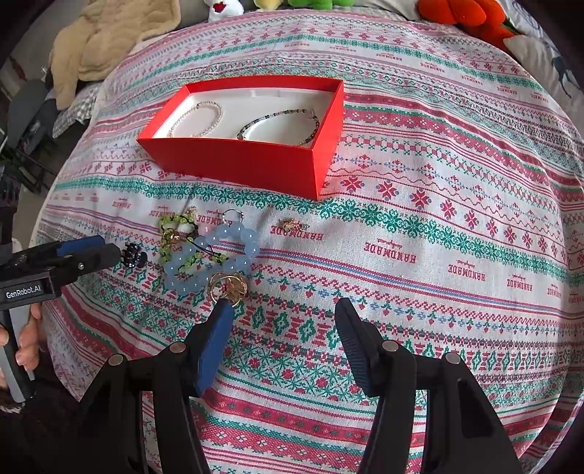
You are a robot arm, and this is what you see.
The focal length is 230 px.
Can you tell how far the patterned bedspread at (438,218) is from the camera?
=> roughly 149 mm
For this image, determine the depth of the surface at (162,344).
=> roughly 153 mm
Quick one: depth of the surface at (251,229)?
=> roughly 178 mm
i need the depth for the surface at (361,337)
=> roughly 81 mm
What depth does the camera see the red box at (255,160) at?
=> roughly 152 mm
